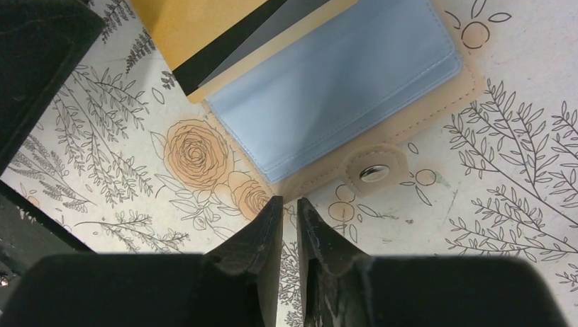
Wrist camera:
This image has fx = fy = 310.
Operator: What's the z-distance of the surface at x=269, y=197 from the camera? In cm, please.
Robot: 15.8 cm
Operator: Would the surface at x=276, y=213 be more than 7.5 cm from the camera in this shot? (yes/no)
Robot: Yes
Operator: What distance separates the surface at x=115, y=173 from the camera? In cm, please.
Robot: 18.1 cm
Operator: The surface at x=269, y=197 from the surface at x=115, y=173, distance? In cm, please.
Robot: 9.6 cm
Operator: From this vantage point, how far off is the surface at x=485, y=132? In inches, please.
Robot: 4.8 in
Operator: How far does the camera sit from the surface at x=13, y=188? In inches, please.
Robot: 8.2 in
